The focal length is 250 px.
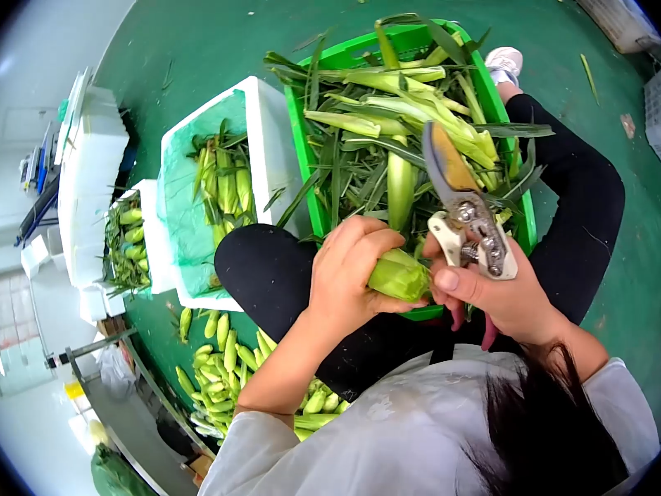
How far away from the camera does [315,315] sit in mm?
257

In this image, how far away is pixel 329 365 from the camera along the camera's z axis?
0.381 m

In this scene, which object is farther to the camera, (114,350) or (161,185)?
(114,350)

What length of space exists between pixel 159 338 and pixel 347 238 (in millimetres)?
1898

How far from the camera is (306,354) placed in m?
0.278

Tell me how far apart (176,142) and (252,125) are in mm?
366

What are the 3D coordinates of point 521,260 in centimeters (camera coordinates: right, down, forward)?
(14.2, 1.0, 14.9)

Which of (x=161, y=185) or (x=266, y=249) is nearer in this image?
(x=266, y=249)

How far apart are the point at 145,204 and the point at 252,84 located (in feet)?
1.958

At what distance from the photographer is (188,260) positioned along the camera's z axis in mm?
776

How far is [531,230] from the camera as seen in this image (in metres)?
0.351

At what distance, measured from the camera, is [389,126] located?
1.351ft

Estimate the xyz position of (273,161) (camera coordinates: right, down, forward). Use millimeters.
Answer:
(-136, -205, 570)

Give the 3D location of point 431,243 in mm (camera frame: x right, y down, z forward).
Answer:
(78, -3, 185)

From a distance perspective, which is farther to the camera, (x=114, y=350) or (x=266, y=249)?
(x=114, y=350)

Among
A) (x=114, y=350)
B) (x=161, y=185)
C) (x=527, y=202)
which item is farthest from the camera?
(x=114, y=350)

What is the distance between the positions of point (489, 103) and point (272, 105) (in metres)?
0.510

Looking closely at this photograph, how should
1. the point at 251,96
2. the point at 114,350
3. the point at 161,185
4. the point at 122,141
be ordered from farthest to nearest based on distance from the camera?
the point at 114,350 > the point at 122,141 > the point at 161,185 > the point at 251,96

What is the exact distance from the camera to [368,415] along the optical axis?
8.16 inches

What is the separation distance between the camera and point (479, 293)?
0.488 ft

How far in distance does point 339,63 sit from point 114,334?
249.2 centimetres

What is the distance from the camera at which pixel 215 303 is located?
2.213ft

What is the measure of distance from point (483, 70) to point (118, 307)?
2.664m
